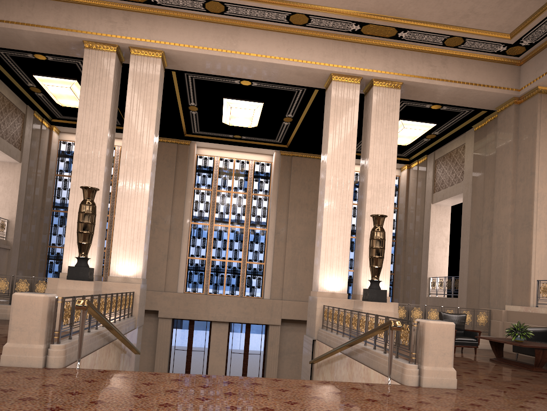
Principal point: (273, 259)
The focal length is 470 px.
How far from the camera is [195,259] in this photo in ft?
59.1

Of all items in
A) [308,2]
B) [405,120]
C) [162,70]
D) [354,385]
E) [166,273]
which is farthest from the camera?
[166,273]

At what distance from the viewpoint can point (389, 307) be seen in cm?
961

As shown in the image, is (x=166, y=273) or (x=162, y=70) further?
(x=166, y=273)

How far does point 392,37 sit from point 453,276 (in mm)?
7435

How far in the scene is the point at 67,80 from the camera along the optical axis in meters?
13.1

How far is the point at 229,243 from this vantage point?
18.2m

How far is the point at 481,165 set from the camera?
44.4 feet

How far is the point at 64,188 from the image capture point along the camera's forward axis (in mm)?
17555

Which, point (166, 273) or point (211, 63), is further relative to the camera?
point (166, 273)

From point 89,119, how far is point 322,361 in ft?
24.5

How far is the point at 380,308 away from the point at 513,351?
2.80 m

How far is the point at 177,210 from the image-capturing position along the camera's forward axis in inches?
686

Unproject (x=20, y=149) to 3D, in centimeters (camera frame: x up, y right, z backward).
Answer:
(350, -803, -1493)

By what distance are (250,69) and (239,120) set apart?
11.5 feet

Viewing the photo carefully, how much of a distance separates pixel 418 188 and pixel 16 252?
14.2 meters

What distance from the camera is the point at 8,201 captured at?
1483 cm

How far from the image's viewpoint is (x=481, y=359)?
918cm

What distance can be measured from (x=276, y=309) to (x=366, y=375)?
33.8 ft

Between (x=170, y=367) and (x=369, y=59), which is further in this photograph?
(x=170, y=367)

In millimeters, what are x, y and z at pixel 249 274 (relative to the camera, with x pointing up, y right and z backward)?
(-587, -942, -18247)

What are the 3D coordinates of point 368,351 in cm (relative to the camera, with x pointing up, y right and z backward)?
(-142, 146, -726)

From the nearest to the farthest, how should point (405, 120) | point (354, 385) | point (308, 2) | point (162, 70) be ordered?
point (354, 385), point (308, 2), point (162, 70), point (405, 120)
